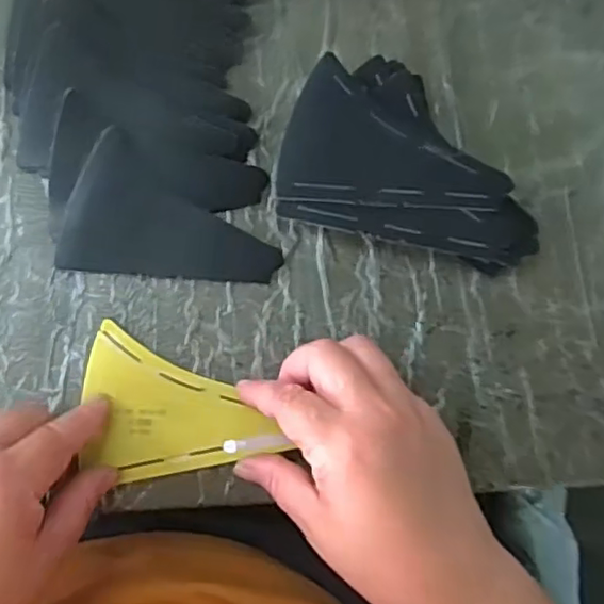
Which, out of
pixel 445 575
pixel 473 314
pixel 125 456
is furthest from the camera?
pixel 473 314

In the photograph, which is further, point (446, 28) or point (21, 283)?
point (446, 28)

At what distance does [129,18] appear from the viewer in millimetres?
350

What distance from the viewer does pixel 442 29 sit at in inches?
15.82

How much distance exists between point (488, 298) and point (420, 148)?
0.095m

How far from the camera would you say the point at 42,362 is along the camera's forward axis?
344mm

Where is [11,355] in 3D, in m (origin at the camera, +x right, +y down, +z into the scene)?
(-0.160, 0.029, 0.340)

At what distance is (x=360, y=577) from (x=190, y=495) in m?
0.096

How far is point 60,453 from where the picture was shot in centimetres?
29.7

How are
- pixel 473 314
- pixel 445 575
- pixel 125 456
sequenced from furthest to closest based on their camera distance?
pixel 473 314
pixel 125 456
pixel 445 575

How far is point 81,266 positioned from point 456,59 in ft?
0.850

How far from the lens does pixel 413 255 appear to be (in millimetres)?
388

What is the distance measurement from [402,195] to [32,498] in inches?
9.31

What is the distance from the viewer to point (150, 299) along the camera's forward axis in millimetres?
358

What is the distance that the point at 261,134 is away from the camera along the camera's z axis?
380 millimetres

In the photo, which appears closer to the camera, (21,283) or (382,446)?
(382,446)

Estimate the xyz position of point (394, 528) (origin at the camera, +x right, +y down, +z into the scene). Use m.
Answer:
(0.035, 0.092, 0.295)

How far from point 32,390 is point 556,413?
0.286 meters

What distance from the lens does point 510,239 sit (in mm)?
373

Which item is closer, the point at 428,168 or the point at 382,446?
the point at 382,446

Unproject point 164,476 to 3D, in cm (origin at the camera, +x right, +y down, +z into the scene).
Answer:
(-7.4, 9.0, 34.7)

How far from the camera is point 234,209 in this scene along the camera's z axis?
1.217ft

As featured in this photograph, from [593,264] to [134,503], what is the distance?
28.9 cm
